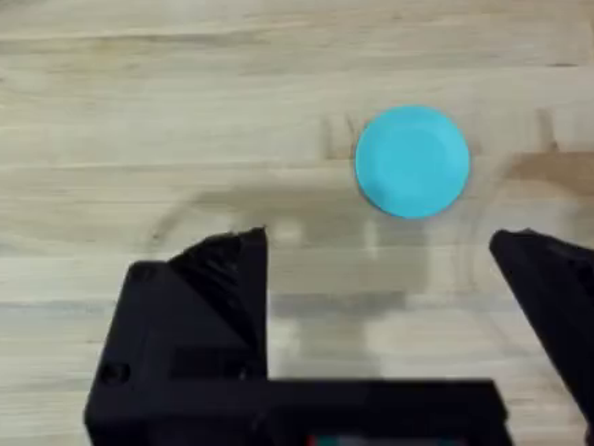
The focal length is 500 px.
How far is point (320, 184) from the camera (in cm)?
51.3
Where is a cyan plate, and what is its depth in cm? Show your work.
Position in the image: (412, 160)
Endpoints: (355, 162), (470, 162)
Size in pixels = 470 − 355 = 115 px
Real size ≈ 11.5 cm
Depth = focal length × real size ÷ size in pixels = 500 × 11.5 ÷ 115 = 50.0 cm
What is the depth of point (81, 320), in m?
0.513
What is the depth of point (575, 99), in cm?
51.2
